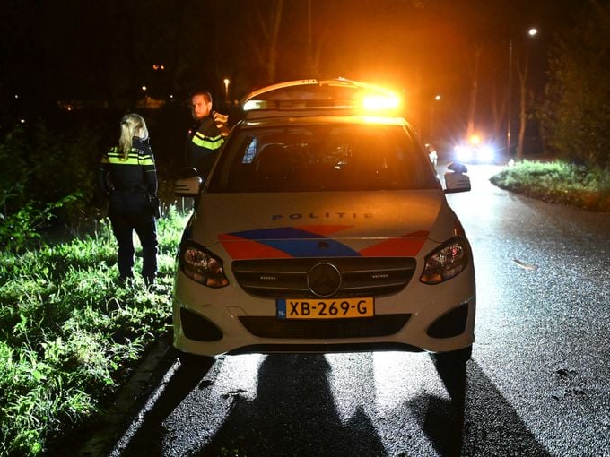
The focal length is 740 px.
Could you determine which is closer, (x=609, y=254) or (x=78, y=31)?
(x=609, y=254)

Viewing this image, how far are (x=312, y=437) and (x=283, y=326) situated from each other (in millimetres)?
717

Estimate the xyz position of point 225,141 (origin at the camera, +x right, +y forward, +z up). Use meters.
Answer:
(-0.63, 5.93, 0.70)

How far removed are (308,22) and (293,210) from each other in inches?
1176

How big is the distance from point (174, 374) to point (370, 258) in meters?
1.62

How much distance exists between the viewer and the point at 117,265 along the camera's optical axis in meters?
8.43

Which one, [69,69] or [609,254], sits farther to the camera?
[69,69]

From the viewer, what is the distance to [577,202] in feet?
58.1

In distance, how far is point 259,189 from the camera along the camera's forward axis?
18.3ft

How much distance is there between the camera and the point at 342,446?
3804mm

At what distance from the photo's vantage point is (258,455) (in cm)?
370

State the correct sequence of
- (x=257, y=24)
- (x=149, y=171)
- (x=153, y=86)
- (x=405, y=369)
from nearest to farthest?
(x=405, y=369) → (x=149, y=171) → (x=257, y=24) → (x=153, y=86)

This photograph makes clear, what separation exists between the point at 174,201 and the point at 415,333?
12101 millimetres

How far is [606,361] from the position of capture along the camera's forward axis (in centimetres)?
523

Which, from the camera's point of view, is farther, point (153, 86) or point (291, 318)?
point (153, 86)

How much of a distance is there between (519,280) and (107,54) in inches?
1276

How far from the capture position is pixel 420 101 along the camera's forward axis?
75.3 meters

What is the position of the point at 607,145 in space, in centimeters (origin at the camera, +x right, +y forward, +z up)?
(839, 2054, 230)

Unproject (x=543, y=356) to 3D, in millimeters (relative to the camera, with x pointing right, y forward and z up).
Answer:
(1733, 5396, -930)

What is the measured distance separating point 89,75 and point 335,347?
38179 mm

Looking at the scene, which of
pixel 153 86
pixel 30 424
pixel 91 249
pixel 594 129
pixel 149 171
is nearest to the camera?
pixel 30 424

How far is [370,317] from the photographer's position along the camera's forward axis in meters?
4.37

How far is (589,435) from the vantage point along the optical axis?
154 inches
